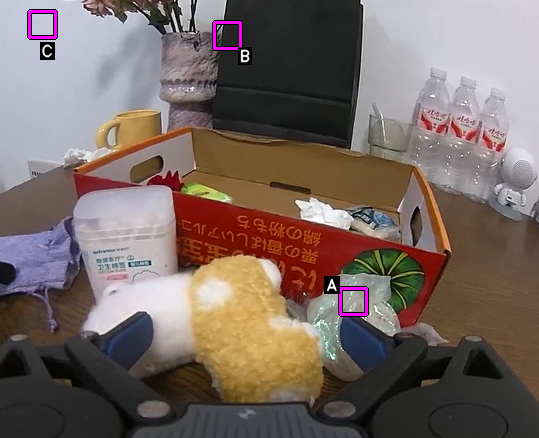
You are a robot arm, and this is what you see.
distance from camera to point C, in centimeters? 76.1
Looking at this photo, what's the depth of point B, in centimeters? 51.6
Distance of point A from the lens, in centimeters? 16.3
